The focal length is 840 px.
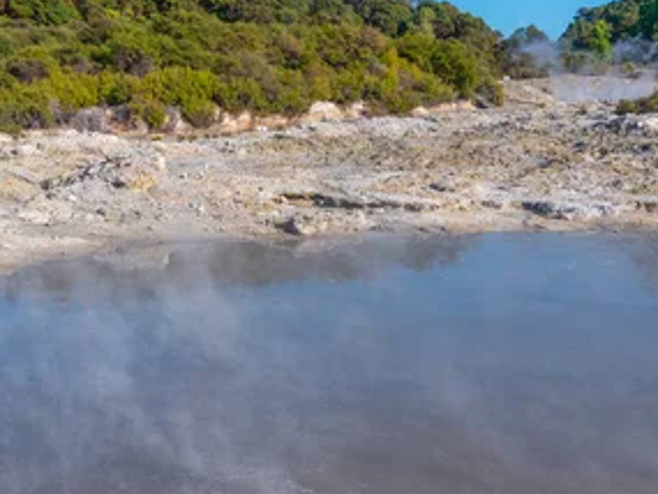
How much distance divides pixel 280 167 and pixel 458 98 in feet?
55.1

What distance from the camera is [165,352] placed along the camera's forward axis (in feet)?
28.0

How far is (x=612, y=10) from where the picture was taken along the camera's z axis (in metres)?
62.1

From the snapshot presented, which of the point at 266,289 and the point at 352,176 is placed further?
the point at 352,176

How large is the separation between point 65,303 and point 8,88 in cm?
1687

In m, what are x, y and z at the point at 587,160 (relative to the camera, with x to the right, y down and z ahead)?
(5.66, -1.89, 18.16)

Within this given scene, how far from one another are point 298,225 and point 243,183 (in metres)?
3.27

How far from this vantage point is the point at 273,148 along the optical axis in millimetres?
21386

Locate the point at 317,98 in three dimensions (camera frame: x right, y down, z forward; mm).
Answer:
(-346, -4986, 28707)

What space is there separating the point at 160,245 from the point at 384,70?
2047 cm

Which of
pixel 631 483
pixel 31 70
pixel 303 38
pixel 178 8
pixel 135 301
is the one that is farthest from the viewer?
pixel 178 8

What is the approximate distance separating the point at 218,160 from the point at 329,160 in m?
2.57

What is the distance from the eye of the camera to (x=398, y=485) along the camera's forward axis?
5.89 m

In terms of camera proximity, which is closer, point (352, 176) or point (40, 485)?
point (40, 485)

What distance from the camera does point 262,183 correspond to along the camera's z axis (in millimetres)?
16679

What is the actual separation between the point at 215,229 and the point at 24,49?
19.6 metres

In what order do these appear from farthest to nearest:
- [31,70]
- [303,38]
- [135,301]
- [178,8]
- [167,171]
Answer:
1. [178,8]
2. [303,38]
3. [31,70]
4. [167,171]
5. [135,301]

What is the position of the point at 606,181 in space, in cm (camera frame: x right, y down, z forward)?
(559, -132, 1669)

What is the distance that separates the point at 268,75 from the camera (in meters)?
28.3

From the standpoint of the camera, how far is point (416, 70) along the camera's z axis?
110 feet

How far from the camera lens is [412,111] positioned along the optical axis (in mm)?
30862

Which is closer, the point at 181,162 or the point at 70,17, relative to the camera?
the point at 181,162

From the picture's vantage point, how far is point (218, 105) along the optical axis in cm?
2639
